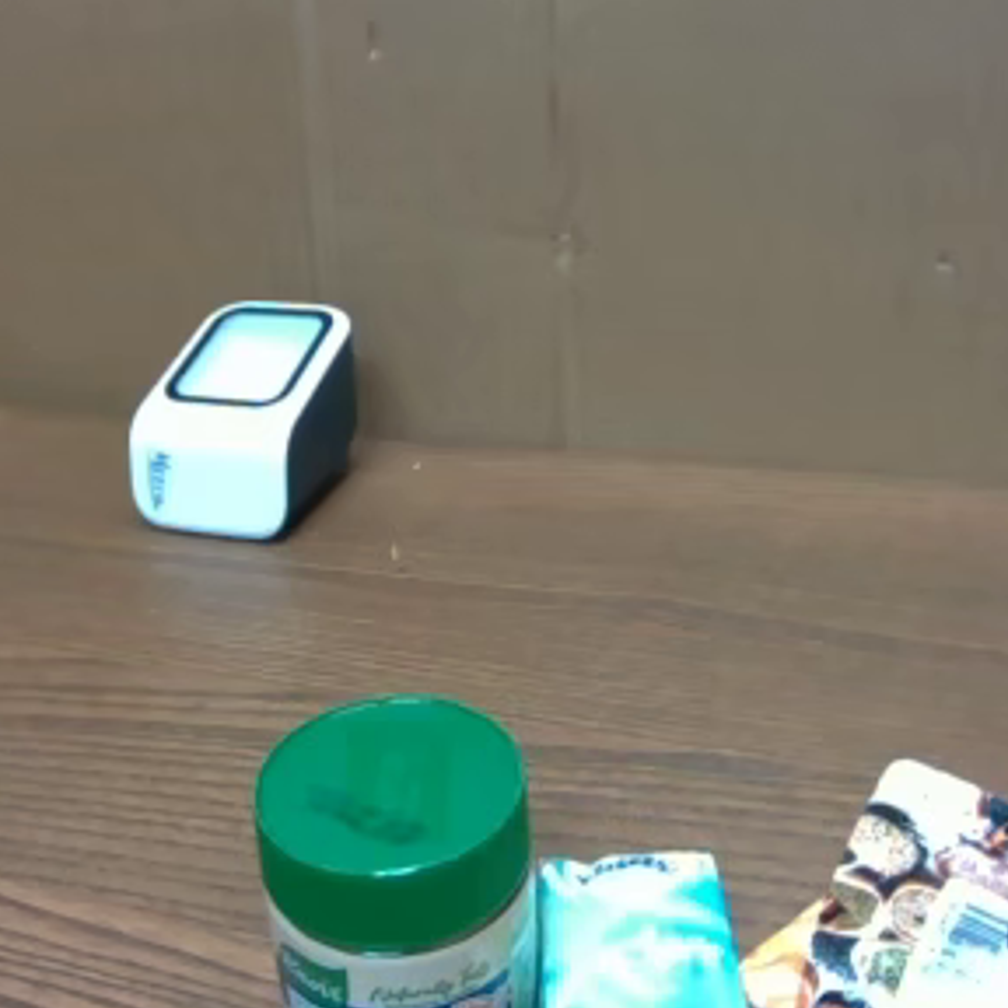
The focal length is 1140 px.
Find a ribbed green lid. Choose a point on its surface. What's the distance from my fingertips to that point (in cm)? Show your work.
Where the fingertips would meet: at (474, 895), depth ≈ 9.5 cm
Ribbed green lid: at (390, 799), depth ≈ 26.3 cm
Ahead = object depth - fingertip depth = 26.3 - 9.5 = 16.8 cm
Right of the fingertips ≈ -2.0 cm
Down from the fingertips ≈ 4.0 cm
Total distance = sqrt(ahead^2 + right^2 + down^2) = sqrt(16.8^2 + (-2.0)^2 + 4.0^2) = 17.4 cm
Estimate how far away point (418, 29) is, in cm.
59.5
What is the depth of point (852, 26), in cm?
53.0
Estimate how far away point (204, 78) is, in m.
0.647
